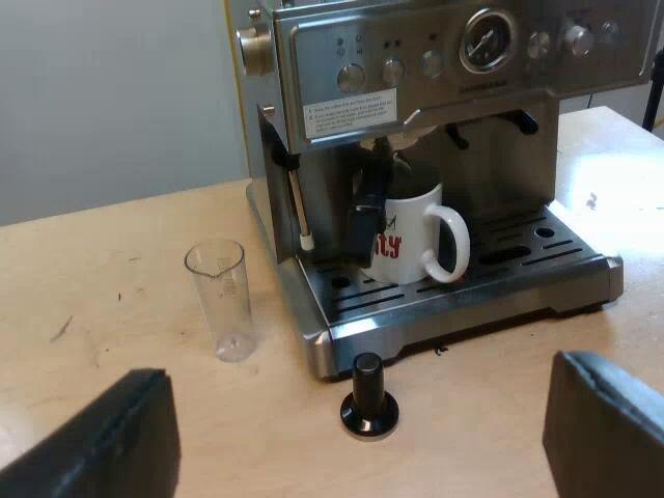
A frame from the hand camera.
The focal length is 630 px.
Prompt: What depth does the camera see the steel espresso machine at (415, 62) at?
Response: The steel espresso machine at (415, 62) sits about 44.2 centimetres away.

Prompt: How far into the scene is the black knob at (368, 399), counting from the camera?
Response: 51.0 centimetres or so.

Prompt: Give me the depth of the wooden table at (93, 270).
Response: It's 73.2 centimetres away.

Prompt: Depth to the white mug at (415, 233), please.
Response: 55.9 centimetres, roughly.

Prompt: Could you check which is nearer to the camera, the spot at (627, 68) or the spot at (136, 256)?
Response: The spot at (627, 68) is nearer.

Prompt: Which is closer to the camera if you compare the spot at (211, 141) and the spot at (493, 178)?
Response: The spot at (493, 178) is nearer the lens.

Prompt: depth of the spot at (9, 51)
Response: That's 102.4 centimetres.

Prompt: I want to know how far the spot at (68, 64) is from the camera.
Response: The depth is 106.3 centimetres.

